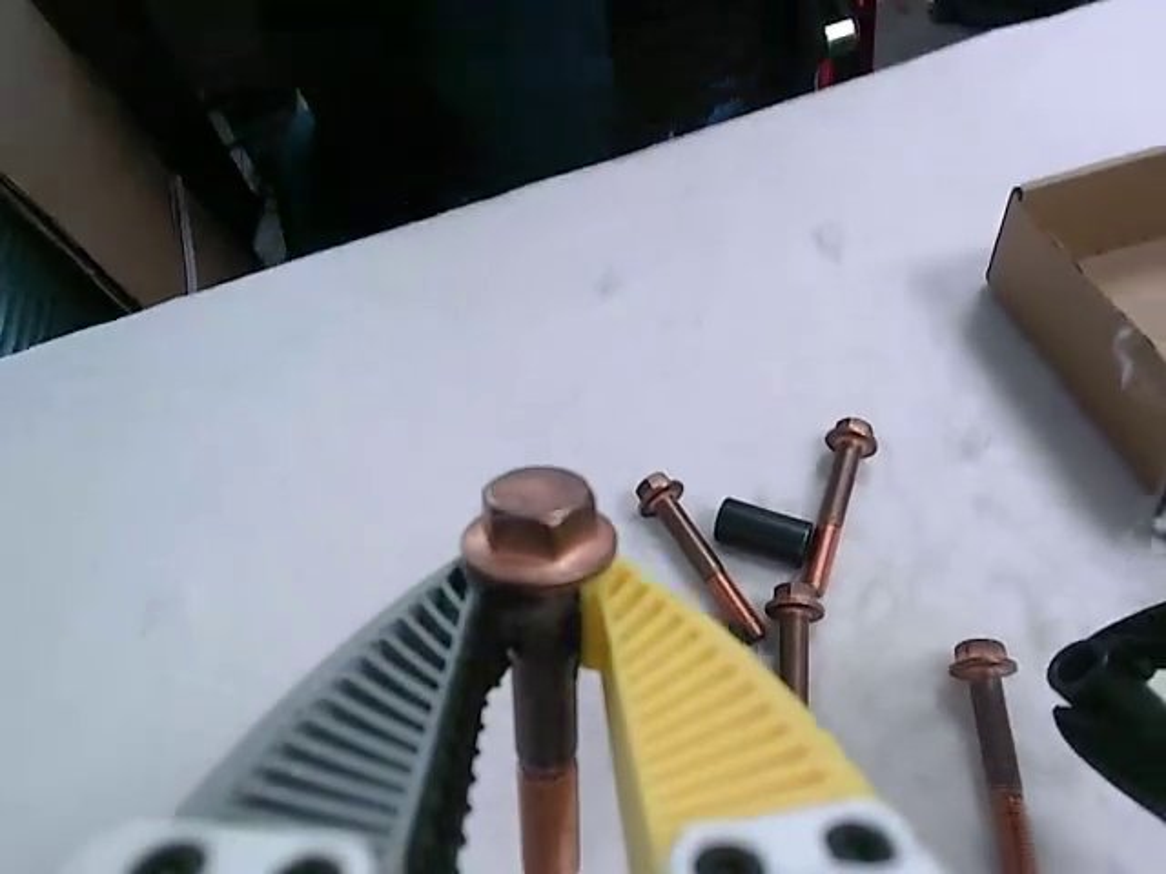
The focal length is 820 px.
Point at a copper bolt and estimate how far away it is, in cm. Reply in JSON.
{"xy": [658, 492], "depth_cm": 32.2}
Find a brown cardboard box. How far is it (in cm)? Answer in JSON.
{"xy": [1103, 223], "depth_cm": 35.7}
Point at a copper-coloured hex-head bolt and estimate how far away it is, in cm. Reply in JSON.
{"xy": [851, 441], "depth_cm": 32.3}
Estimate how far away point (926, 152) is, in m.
0.437
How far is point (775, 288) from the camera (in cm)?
39.6
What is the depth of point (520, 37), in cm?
45.0
